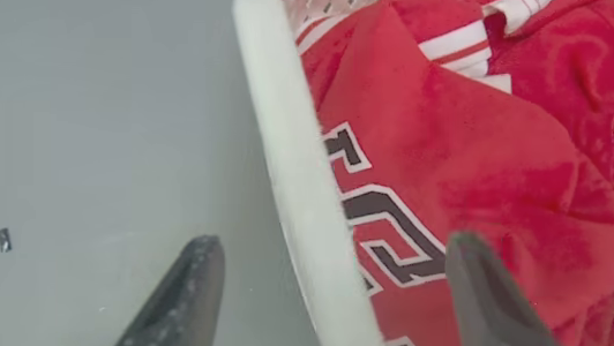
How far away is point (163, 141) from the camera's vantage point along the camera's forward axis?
0.886 ft

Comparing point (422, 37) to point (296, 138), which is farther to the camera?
point (422, 37)

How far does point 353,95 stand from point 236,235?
95 mm

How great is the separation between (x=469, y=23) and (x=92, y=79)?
0.566ft

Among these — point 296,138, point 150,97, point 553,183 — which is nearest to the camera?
point 296,138

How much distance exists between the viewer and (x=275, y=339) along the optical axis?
25.7 cm

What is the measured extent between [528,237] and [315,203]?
0.12 metres

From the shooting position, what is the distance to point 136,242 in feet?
0.86

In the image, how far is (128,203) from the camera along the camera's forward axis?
26.4cm

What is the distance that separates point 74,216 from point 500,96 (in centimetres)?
19.0

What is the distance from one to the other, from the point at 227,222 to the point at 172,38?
9.1cm

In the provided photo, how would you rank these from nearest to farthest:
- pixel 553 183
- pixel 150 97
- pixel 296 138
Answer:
pixel 296 138
pixel 553 183
pixel 150 97

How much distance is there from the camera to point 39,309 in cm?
25.4

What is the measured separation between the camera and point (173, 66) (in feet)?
0.91

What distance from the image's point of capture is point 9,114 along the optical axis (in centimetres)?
26.6

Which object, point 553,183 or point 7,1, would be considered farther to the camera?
point 7,1

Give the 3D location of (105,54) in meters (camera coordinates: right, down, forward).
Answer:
(-0.093, -0.055, 0.275)

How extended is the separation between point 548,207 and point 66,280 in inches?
8.15

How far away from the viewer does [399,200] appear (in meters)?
0.19

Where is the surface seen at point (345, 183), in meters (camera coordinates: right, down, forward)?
(0.013, 0.004, 0.194)

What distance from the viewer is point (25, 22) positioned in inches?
10.77

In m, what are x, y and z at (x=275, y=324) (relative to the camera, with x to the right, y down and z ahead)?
(-0.015, 0.070, 0.258)
